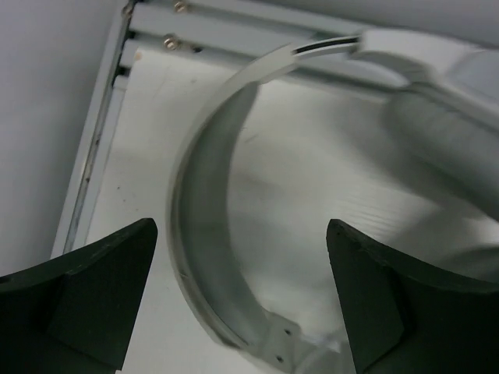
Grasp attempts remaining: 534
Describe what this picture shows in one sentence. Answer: A blurry close-up shows a pale curved band, like a headband, on a white surface edged by metal rails, with two dark gripper fingers at the bottom corners.
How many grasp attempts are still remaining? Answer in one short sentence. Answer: There are 534 grasp attempts remaining.
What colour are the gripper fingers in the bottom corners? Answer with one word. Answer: Black
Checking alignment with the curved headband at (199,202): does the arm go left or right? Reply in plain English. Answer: Looks like left.
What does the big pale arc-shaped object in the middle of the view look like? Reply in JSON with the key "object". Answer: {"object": "curved headband"}
